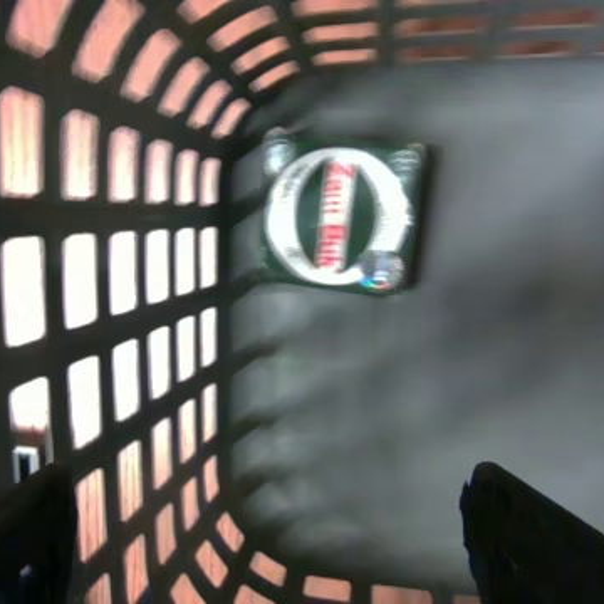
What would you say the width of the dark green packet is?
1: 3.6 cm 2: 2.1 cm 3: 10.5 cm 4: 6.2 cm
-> 4
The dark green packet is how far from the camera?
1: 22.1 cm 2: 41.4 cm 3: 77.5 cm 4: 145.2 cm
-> 1
